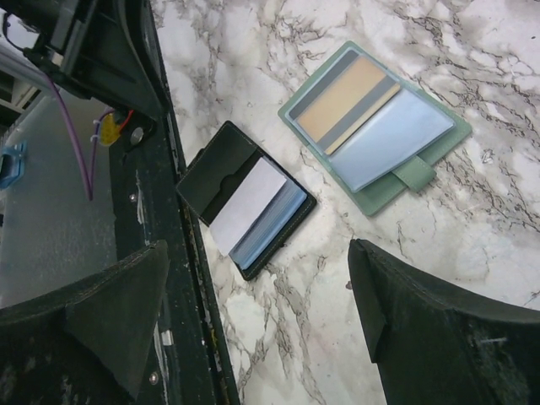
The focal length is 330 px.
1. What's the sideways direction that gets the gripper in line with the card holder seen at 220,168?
Left.
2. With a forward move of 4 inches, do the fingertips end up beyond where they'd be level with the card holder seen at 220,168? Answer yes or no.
No.
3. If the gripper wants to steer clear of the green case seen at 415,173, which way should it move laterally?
Left.
